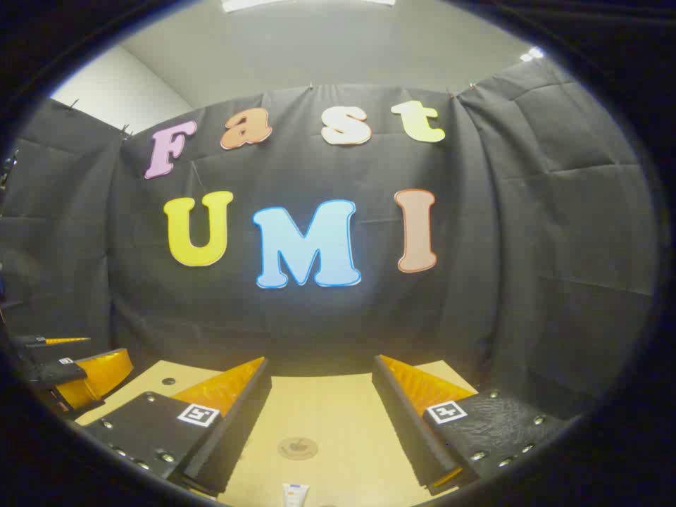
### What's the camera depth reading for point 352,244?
Roughly 557 mm

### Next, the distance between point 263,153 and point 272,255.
Roughly 304 mm

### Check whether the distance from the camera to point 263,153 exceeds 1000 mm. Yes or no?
No

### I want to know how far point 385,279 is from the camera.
Roughly 566 mm

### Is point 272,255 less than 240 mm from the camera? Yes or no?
No

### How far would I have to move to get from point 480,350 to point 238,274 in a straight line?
Roughly 780 mm

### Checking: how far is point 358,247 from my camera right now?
Roughly 558 mm

